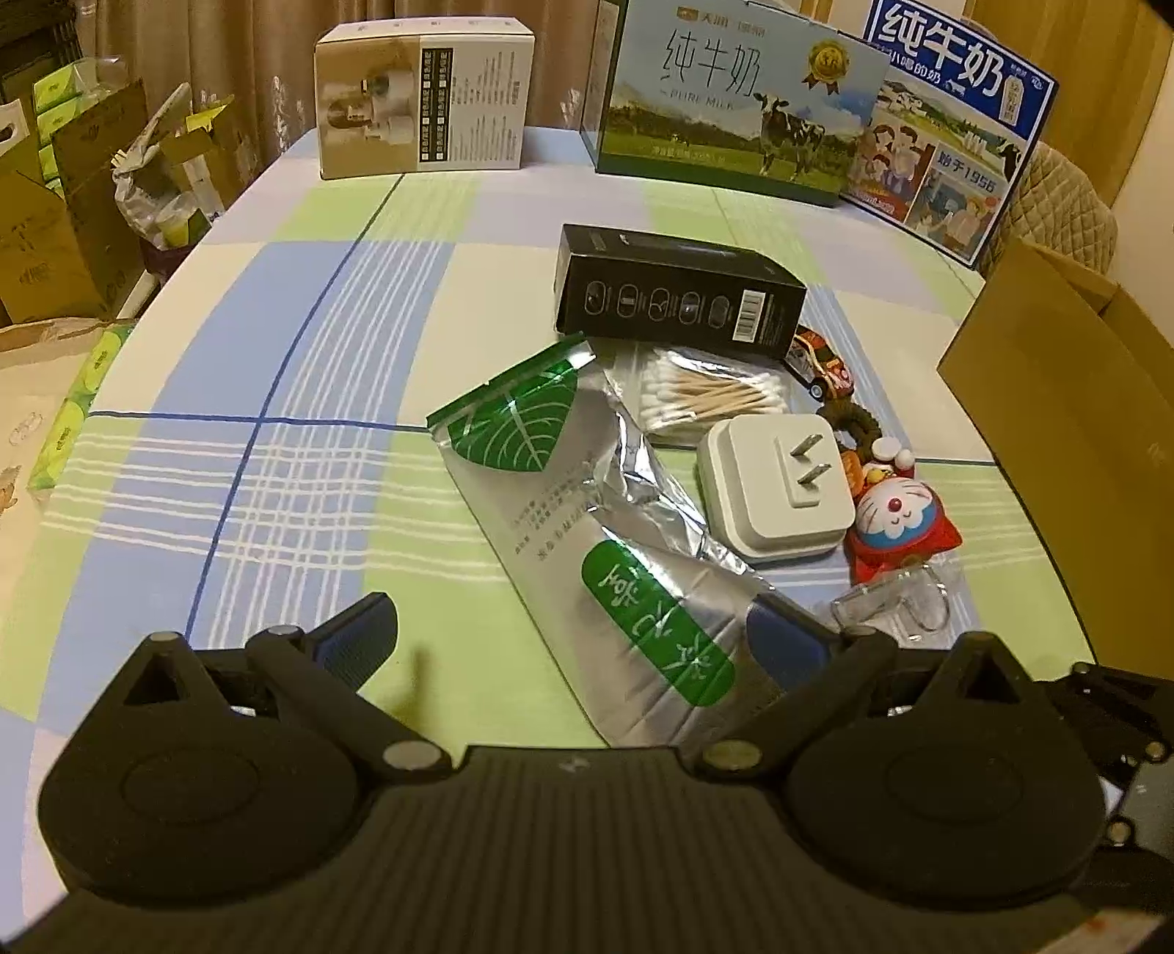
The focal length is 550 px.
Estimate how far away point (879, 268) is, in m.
0.437
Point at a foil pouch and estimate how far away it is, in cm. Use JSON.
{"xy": [670, 643], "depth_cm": 16.3}
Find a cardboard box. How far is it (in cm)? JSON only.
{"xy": [422, 94], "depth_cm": 36.2}
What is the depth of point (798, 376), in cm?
30.8
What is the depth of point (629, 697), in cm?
16.3
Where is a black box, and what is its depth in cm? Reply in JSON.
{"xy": [637, 286], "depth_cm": 25.7}
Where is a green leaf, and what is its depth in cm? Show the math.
Position in the image: (511, 432)
Opposite edges: (467, 459), (572, 403)
Size in pixels = sqrt((572 - 467)^2 + (459 - 403)^2) = 119 px
Actual size: about 4.9 cm
Depth = focal length * actual size / size in pixels = 550 * 4.9 / 119 = 22.6 cm
